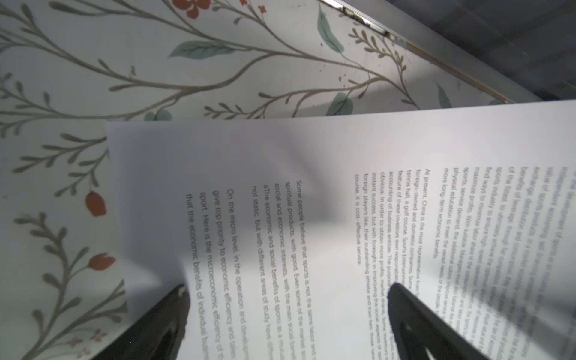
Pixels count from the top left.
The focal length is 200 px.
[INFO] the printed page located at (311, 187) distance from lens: 113 mm
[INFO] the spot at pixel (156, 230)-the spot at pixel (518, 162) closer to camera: the spot at pixel (156, 230)
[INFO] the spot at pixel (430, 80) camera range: 153 mm
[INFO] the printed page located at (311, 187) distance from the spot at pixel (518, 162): 151 mm
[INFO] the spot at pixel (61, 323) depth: 83 mm
